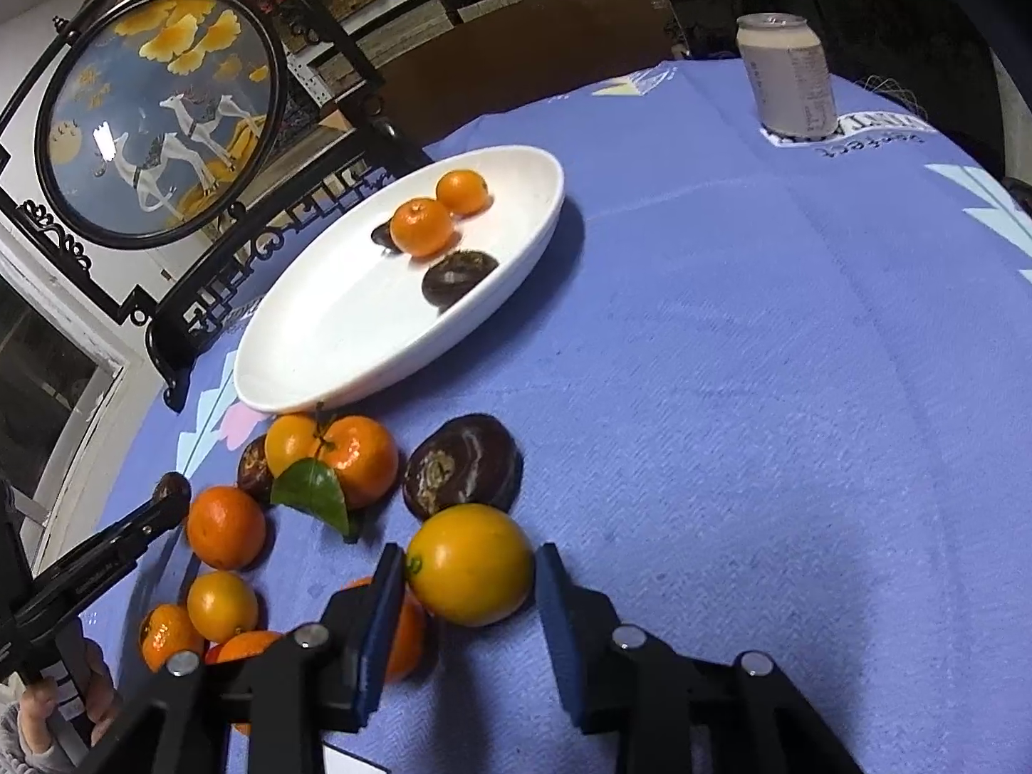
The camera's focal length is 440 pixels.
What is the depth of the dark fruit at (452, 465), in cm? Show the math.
Real size ~ 4.3 cm
Edge pixels: (405, 471), (521, 458)
Size in pixels = sqrt((521 - 405)**2 + (471 - 458)**2) = 117 px
Distance = focal length * real size / size in pixels = 440 * 4.3 / 117 = 16.2 cm
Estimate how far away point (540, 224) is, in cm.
17.9
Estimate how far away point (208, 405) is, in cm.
36.0
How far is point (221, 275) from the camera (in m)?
0.41
